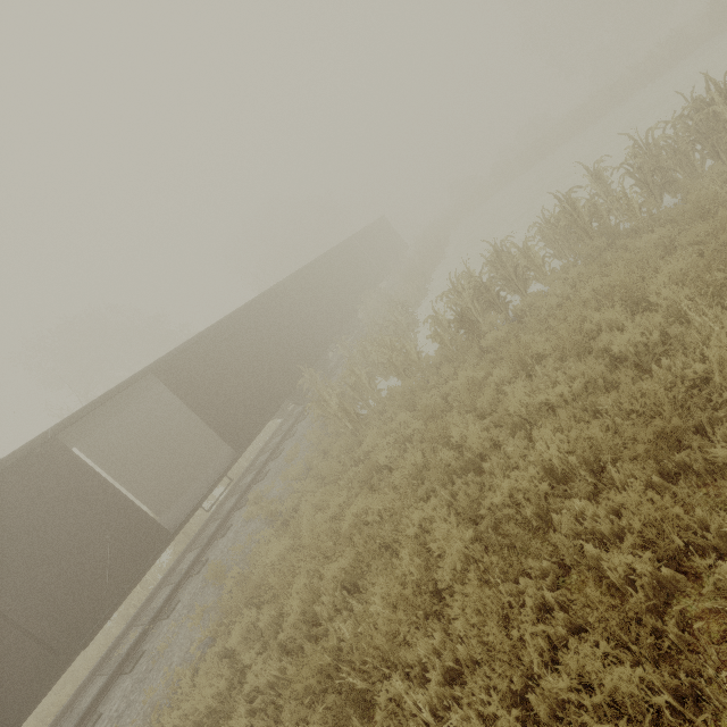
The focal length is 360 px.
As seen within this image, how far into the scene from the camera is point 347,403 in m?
9.74

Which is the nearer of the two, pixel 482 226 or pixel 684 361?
pixel 684 361

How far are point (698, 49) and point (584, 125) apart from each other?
6722 mm

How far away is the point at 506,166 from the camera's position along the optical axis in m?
34.6

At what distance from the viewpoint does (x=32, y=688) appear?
6.14 metres

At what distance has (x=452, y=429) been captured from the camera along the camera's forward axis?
20.8ft

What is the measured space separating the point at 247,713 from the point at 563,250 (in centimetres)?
1196

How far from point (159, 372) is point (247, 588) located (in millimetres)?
6347

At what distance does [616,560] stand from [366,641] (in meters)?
2.73

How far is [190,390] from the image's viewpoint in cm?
1084

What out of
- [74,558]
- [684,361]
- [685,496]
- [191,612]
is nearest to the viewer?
[685,496]

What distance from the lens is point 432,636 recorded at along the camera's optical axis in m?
3.97

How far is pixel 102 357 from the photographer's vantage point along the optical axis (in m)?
33.1

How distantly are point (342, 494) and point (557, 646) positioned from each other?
4594 millimetres

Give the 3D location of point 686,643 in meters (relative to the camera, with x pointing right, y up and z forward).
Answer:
(2.45, -2.12, 2.75)

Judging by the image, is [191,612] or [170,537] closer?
[191,612]

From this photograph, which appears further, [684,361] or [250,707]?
[250,707]

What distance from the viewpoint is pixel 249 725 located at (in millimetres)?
4484

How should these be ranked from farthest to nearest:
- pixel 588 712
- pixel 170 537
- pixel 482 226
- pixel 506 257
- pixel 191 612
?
pixel 482 226 > pixel 506 257 > pixel 170 537 > pixel 191 612 > pixel 588 712

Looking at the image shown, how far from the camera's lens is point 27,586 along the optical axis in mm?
6641

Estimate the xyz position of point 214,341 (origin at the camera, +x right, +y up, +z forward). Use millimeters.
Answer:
(-5082, 754, 12367)

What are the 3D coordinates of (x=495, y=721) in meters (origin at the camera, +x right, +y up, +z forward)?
(1.06, -2.88, 2.92)
